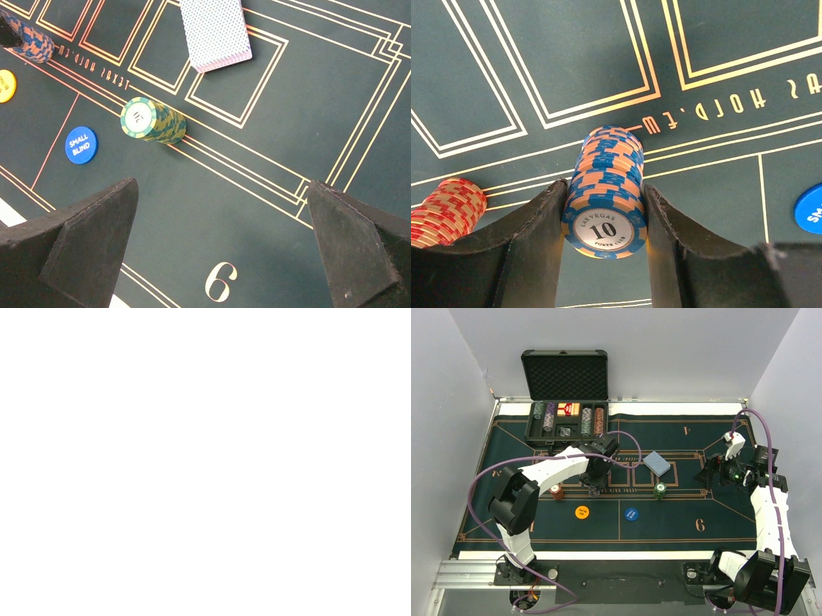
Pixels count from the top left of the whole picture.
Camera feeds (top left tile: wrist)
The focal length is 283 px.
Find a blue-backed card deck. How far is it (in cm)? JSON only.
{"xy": [214, 29], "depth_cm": 29.6}
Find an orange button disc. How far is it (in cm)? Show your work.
Pixel: (2, 84)
Opposite edges: (2, 69), (2, 103)
Apparent size = 103 − 69 = 34 px
Physical size ≈ 5.1 cm
Depth = focal length × physical size / apparent size = 283 × 5.1 / 34 = 42.4 cm
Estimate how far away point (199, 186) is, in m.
0.32
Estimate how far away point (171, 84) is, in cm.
33.7
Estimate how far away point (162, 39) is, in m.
0.35
